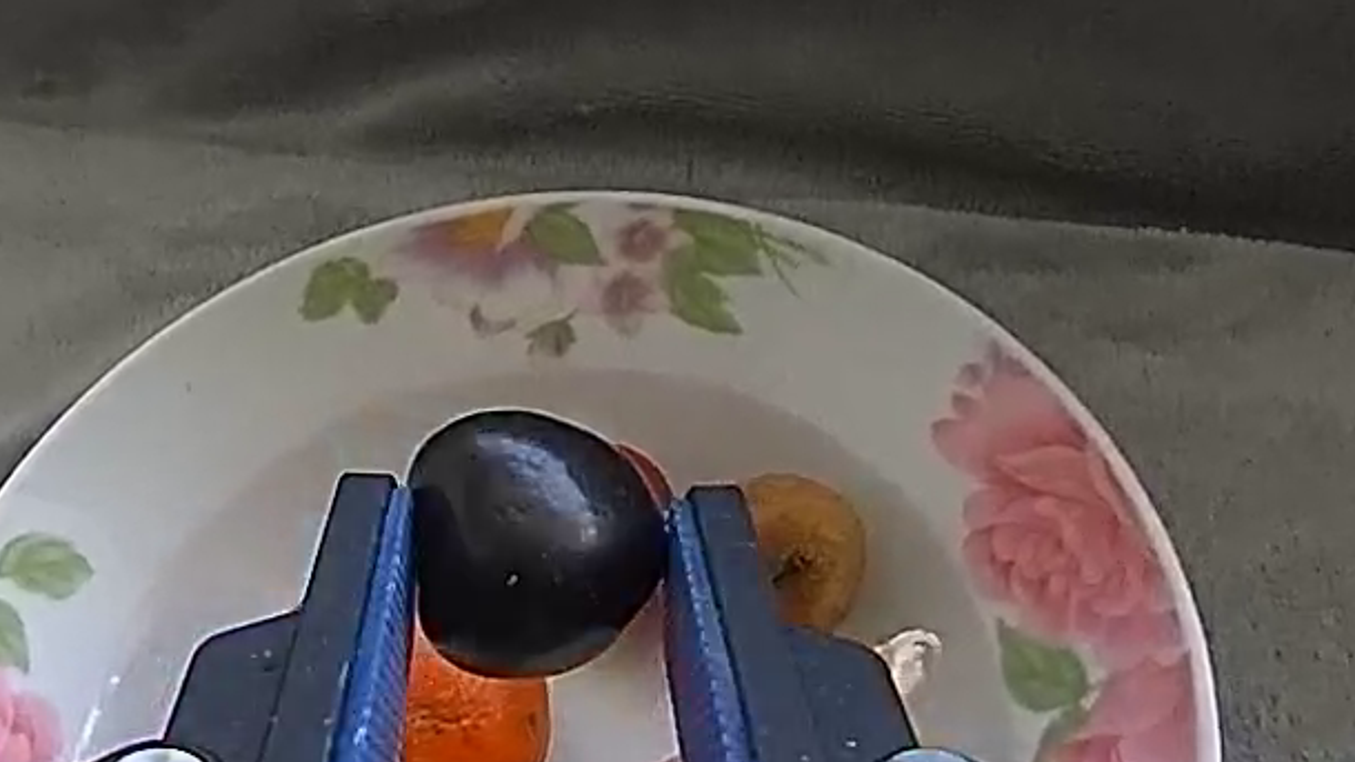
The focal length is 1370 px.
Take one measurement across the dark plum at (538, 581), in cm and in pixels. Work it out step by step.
True span ≈ 2.4 cm
Edges: (538, 414), (538, 678)
Span in the image = 678 − 414 = 264 px
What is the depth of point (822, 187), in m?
0.259
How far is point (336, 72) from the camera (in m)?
0.304
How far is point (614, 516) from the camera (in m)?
0.116
